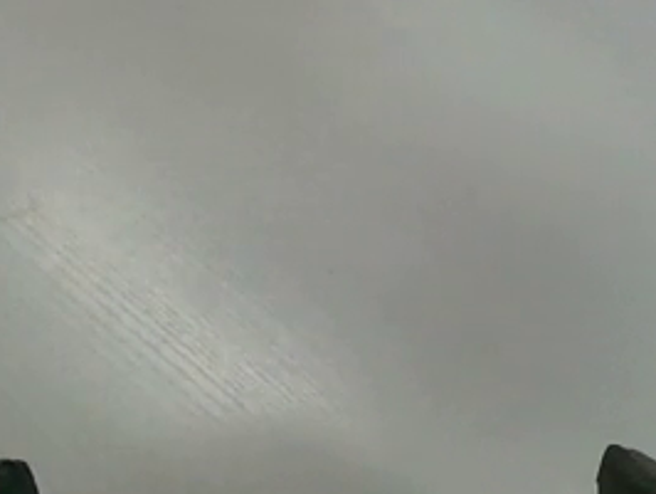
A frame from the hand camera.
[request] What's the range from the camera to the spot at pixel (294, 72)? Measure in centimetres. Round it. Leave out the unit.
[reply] 44
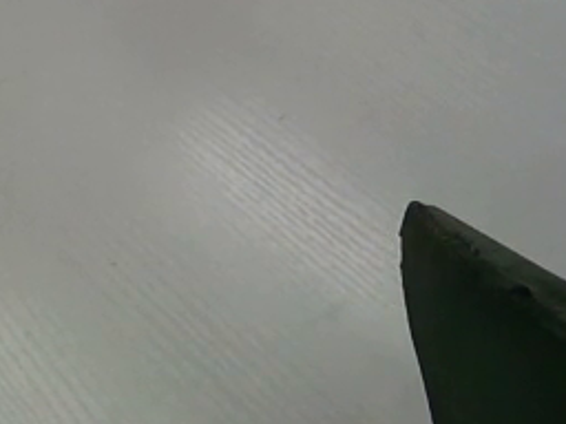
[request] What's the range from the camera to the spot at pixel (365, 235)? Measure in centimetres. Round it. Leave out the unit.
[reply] 35
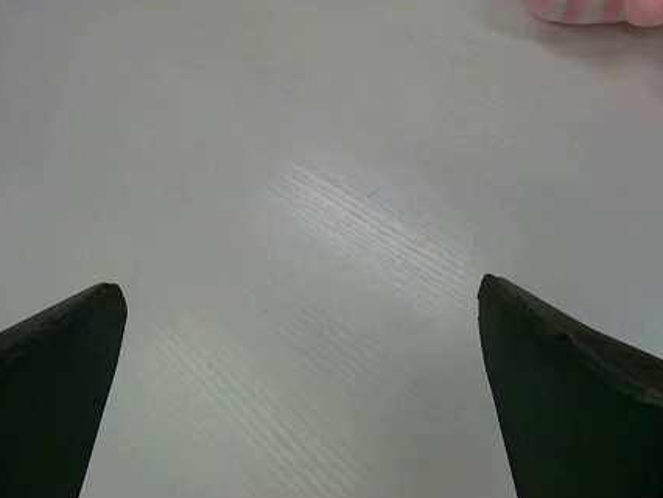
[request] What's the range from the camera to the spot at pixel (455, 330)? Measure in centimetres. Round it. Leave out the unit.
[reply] 34
